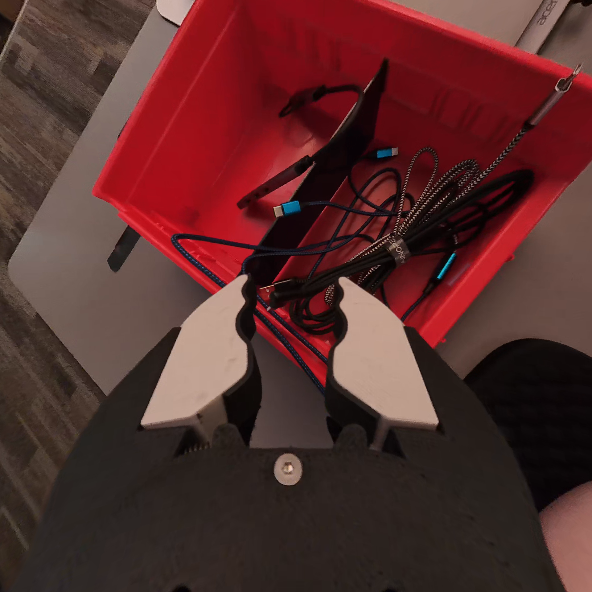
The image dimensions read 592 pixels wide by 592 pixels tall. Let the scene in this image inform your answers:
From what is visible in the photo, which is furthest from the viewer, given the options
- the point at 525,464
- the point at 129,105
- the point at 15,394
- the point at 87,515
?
the point at 15,394

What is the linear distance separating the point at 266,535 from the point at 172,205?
0.29 meters

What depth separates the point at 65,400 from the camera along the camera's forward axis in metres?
1.33

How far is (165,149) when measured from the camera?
0.23 metres

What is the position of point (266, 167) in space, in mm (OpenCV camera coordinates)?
(-33, -144, 278)

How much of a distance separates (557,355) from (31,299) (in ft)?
2.05

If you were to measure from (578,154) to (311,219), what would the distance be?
0.596 ft

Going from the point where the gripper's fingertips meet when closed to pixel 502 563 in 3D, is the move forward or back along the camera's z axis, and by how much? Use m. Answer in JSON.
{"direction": "back", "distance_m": 0.105}

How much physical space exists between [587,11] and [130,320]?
1.793 feet

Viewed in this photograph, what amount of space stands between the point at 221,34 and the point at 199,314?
255 millimetres

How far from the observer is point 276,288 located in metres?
0.20

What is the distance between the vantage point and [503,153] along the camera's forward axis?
0.526 ft

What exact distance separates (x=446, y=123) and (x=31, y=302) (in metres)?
0.56

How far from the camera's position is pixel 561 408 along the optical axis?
0.624 ft

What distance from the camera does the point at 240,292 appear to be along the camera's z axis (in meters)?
0.11

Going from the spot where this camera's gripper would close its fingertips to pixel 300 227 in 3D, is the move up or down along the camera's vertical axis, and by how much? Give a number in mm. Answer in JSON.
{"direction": "up", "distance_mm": 55}

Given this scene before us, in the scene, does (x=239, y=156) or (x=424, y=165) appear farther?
(x=239, y=156)

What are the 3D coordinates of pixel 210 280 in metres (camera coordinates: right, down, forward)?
(-0.061, -0.011, 0.179)

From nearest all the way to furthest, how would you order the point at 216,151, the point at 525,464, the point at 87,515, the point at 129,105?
the point at 87,515
the point at 525,464
the point at 216,151
the point at 129,105

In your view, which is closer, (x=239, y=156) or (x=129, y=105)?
(x=239, y=156)

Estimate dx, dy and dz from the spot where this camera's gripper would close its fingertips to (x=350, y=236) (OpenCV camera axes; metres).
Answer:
(0.053, -0.048, 0.093)

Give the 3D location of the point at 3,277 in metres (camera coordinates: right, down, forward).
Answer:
(-1.780, -0.112, 1.510)

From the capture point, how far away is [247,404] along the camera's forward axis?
0.238 ft

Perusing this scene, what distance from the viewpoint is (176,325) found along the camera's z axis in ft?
1.00

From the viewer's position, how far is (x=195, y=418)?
63 mm

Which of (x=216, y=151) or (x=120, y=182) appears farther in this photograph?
(x=216, y=151)

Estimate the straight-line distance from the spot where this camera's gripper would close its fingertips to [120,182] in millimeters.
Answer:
190
